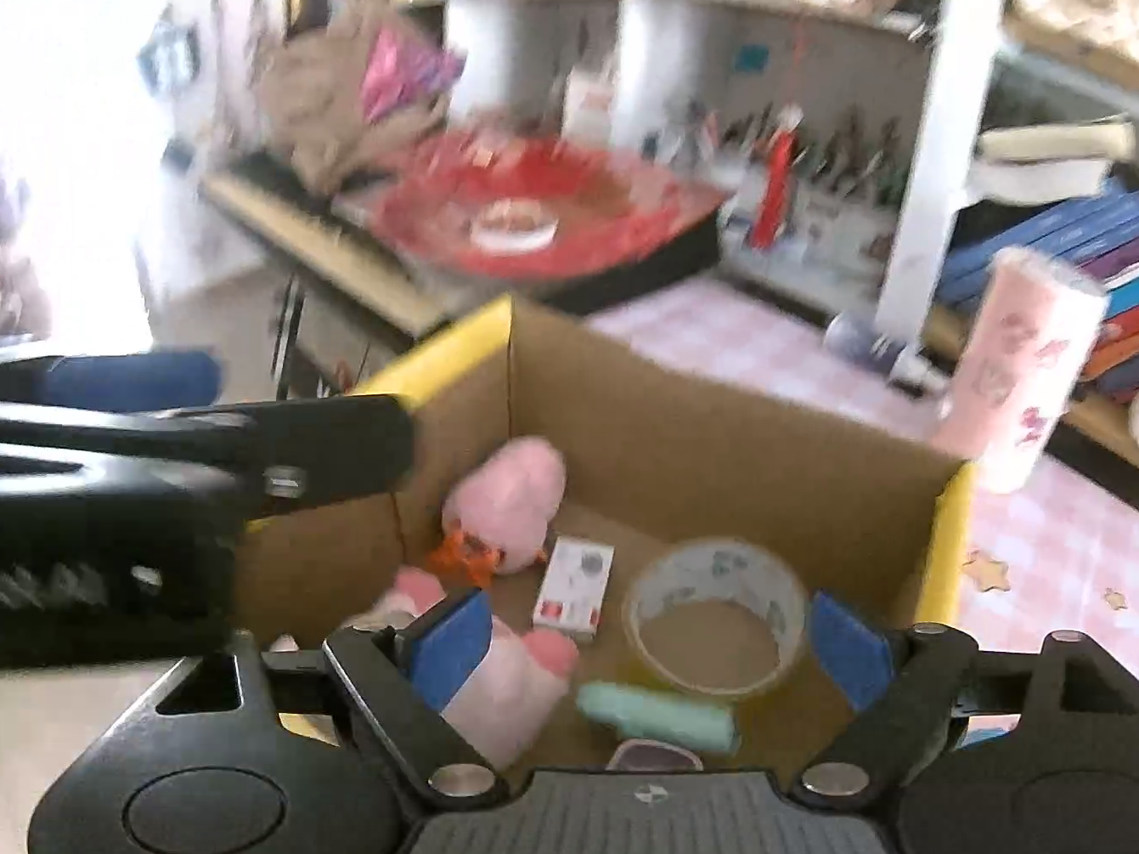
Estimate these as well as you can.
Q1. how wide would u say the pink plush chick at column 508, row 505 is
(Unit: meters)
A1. Probably around 0.047 meters.

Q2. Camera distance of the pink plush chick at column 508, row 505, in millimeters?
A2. Maybe 297 millimeters.

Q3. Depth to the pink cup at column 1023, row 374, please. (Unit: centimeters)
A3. 36.1 centimeters, roughly.

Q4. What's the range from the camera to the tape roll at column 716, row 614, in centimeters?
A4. About 31.6 centimeters from the camera.

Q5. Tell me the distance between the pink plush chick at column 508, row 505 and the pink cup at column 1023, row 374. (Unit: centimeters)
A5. Best guess: 32.8 centimeters.

